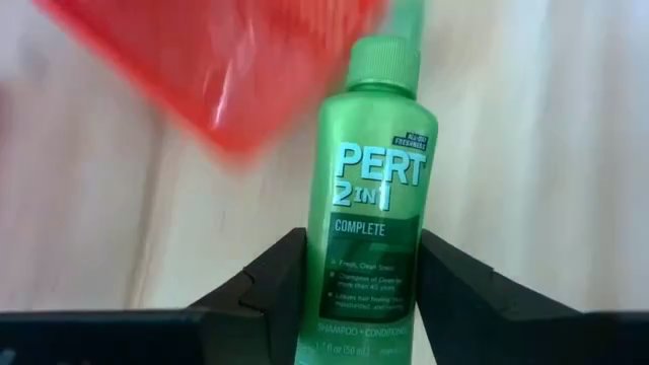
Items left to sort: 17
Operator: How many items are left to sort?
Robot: There are 17 items left to sort.
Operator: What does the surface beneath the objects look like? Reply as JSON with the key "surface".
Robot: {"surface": "pale, light-colored surface"}
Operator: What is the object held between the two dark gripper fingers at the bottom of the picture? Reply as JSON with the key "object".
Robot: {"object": "bottle of shampoo and conditioner"}
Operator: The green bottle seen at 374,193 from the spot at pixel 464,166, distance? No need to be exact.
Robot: Around 153 millimeters.
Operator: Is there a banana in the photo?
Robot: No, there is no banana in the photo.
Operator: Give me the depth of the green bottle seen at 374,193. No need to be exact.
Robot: Around 84 millimeters.
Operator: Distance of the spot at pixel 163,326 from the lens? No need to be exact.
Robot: Around 35 millimeters.
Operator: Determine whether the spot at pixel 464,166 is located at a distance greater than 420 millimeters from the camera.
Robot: No.
